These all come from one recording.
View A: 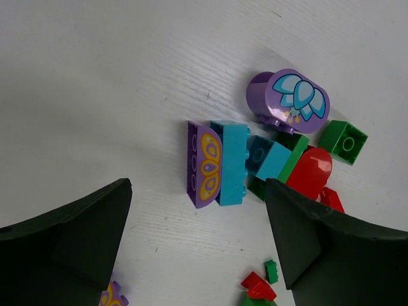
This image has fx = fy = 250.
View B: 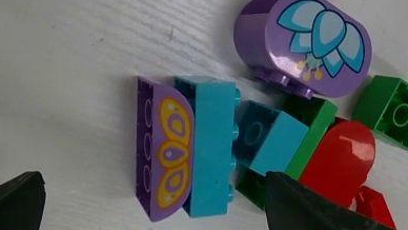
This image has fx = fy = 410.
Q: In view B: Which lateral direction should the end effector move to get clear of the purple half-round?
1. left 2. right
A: 1
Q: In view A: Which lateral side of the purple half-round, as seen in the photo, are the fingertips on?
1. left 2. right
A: 1
